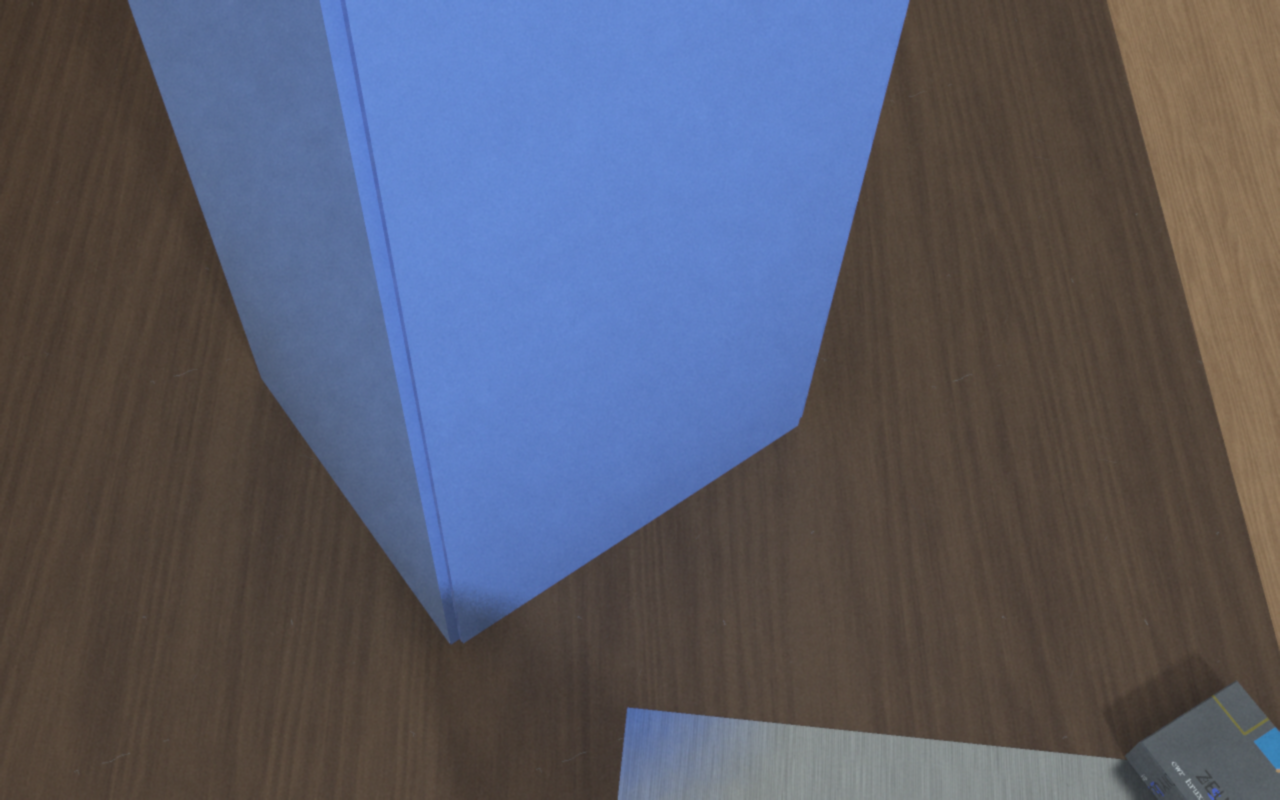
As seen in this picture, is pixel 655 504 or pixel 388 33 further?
pixel 655 504

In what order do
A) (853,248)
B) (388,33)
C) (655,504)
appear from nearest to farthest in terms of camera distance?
(388,33) < (655,504) < (853,248)

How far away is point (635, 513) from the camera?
0.841 meters

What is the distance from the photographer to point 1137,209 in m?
1.009

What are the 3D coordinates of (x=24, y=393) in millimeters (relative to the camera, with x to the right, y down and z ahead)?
(-388, -4, 897)

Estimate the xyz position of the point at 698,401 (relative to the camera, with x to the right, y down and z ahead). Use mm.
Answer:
(32, 1, 778)

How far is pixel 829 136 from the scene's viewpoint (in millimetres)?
650

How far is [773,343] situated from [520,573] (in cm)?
19.1

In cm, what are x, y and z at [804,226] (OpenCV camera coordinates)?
(8.1, -8.5, 70.2)

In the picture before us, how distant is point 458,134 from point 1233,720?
1.834 feet

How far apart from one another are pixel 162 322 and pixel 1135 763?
0.653m

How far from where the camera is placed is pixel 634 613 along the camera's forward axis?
2.735 ft

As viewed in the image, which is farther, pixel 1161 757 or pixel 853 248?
pixel 853 248

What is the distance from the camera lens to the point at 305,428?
2.823 feet

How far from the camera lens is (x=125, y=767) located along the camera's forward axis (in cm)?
77.6

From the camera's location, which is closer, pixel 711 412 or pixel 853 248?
pixel 711 412

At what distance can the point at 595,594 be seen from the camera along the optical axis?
0.839m

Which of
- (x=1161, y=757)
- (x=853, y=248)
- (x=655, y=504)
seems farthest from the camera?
(x=853, y=248)

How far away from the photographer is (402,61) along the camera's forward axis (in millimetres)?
440

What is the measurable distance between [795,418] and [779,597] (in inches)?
4.64

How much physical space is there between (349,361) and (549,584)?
0.807 ft

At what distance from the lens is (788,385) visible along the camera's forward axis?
84.4 centimetres

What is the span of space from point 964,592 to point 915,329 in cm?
19.0
